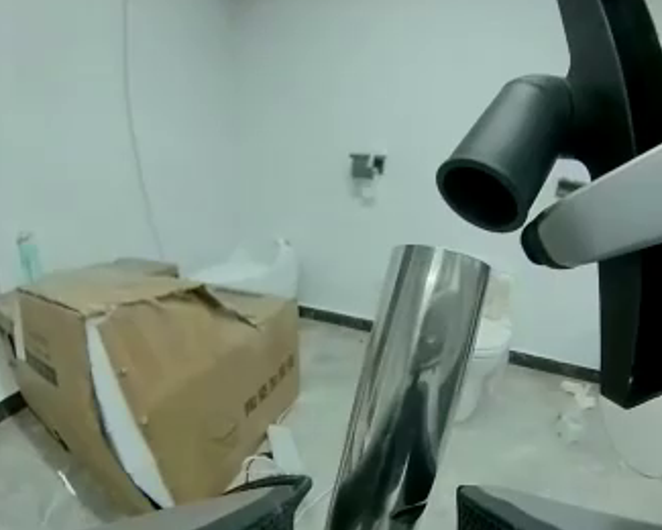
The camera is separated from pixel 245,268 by 174.9 centimetres.
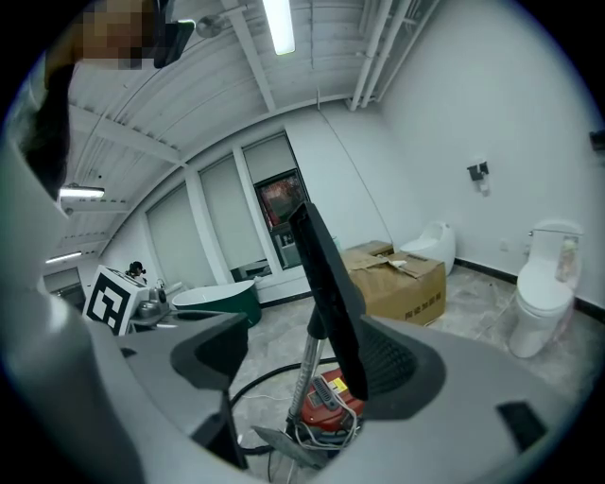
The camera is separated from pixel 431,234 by 131.4 centimetres.
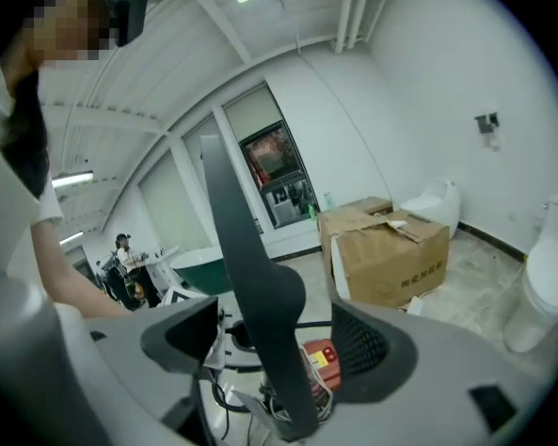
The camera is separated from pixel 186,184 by 207.5 centimetres.
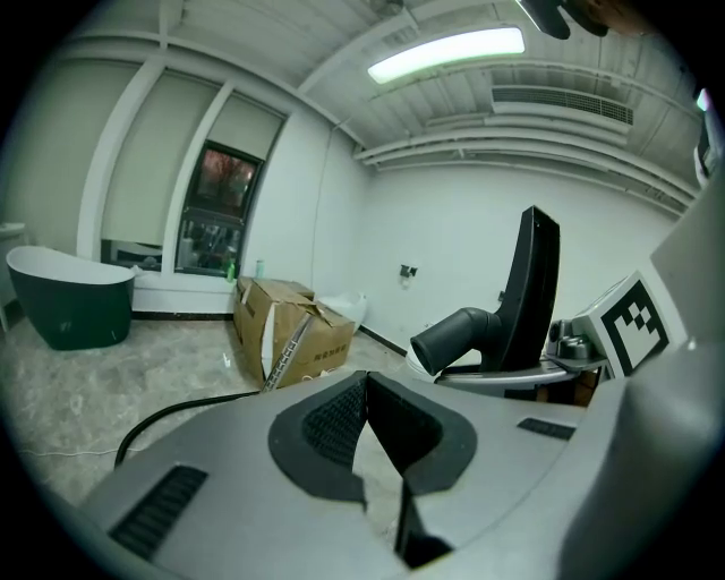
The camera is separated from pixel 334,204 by 222.2 centimetres.
